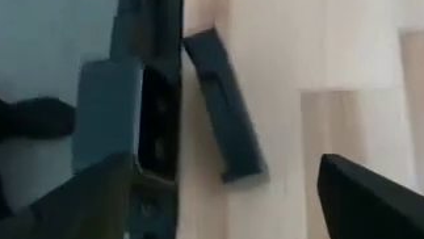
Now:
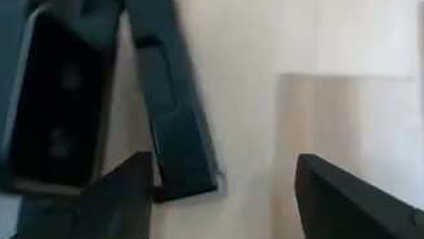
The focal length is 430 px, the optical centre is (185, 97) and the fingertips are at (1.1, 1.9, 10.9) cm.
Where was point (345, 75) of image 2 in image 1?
[348, 88]
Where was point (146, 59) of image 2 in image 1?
[208, 88]
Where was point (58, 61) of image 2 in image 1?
[154, 96]
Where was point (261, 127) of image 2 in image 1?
[290, 128]
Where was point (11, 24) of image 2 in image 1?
[128, 77]
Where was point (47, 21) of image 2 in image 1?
[149, 73]
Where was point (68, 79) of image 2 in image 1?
[160, 107]
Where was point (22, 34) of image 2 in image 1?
[136, 83]
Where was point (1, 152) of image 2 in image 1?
[133, 157]
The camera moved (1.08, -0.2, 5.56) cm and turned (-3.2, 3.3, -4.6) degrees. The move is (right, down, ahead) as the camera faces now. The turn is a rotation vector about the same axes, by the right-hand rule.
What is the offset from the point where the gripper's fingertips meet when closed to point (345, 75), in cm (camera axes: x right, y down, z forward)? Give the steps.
In image 1: (348, 88)
Lens distortion: small
With the camera's turn undone = (348, 88) rotated by (3.2, -3.3, 4.6) degrees = (322, 76)
Parallax in x = 322 - 345 = -23 px
Pixels from centre = 322 - 185 = 137 px
Depth = (focal length * move right - pixels from centre * move ahead) / parallax = (430 * 1.08 - 137 * 5.56) / (-23) = (464.4 - 761.72) / (-23) = -297.32 / (-23) = 12.9 cm
Right of the camera = (x - centre x) * depth / focal length = (345 - 185) * 12.9 / 430 = 4.8 cm
Down from the camera = (y - centre y) * depth / focal length = (75 - 97) * 12.9 / 430 = -0.7 cm
From the fingertips = (right, down, depth) - fingertips = (4.8, -0.7, 12.9) - (1.1, 1.9, 10.9) = (3.7, -2.6, 2.0) cm
If I closed now, would that point be between the fingertips? no
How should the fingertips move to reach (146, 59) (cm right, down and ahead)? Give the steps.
In image 1: (208, 88)
Lens distortion: small
With the camera's turn undone = (208, 88) rotated by (3.2, -3.3, 4.6) degrees = (185, 65)
Parallax in x = 185 - 146 = 39 px
Pixels from centre = 185 - 185 = 0 px
Depth = (focal length * move right - pixels from centre * move ahead) / parallax = (430 * 1.08 - 0 * 5.56) / 39 = (464.4 - 0) / 39 = 464.4 / 39 = 11.9 cm
Right of the camera = (x - centre x) * depth / focal length = (146 - 185) * 11.9 / 430 = -1.1 cm
Down from the camera = (y - centre y) * depth / focal length = (59 - 97) * 11.9 / 430 = -1.1 cm
From the fingertips = (right, down, depth) - fingertips = (-1.1, -1.1, 11.9) - (1.1, 1.9, 10.9) = (-2.2, -3.0, 1.0) cm
If I closed now, would that point be between the fingertips? no
